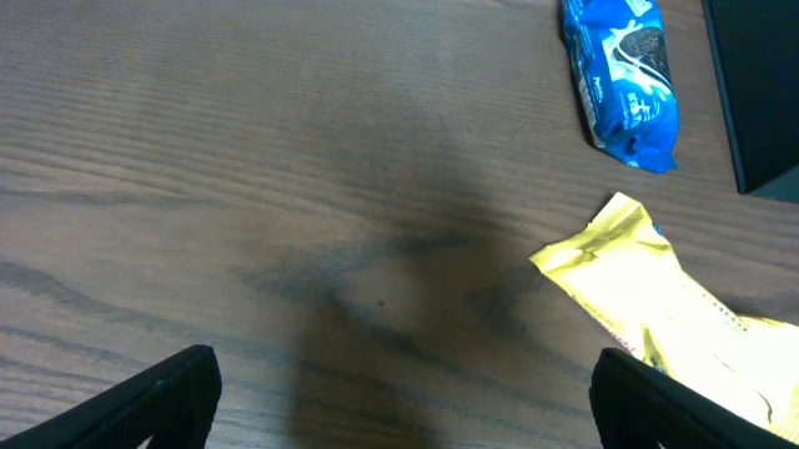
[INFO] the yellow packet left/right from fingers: Right by 13 cm.
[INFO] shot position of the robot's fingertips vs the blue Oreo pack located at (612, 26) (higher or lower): Lower.
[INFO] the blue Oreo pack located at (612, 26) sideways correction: Right by 12 cm.
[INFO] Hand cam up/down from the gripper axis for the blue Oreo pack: Up.
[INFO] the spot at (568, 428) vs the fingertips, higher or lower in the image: Lower.
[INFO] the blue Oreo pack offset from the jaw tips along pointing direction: 19 cm.
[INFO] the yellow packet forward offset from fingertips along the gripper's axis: 6 cm.
